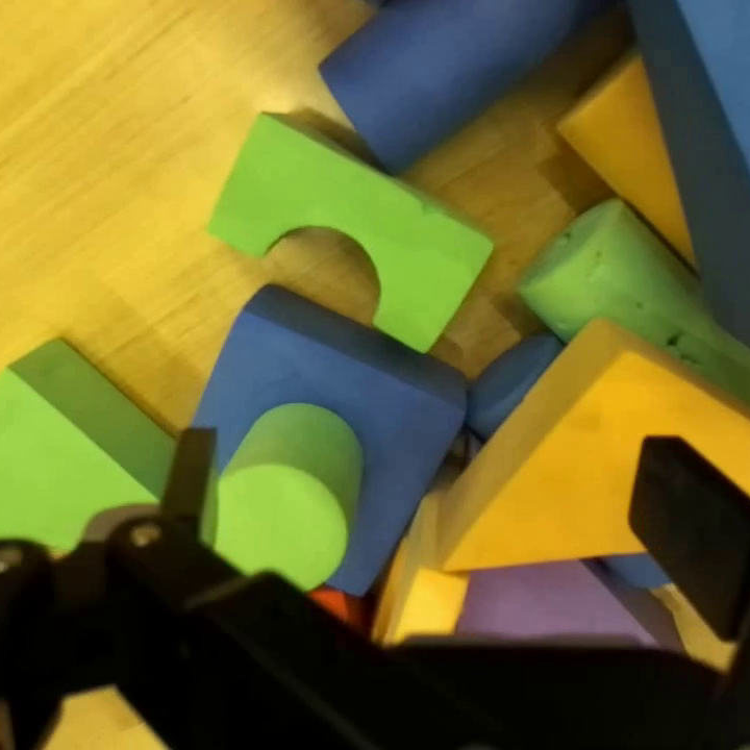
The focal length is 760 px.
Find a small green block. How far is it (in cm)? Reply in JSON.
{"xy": [370, 209], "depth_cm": 21.0}
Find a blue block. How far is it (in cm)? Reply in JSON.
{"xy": [341, 397], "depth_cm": 22.9}
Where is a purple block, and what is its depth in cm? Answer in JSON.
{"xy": [549, 599], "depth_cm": 24.0}
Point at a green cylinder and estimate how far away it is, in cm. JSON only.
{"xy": [288, 521], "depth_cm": 19.4}
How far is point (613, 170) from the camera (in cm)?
20.4
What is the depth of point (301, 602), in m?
0.091
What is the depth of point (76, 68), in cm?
25.3
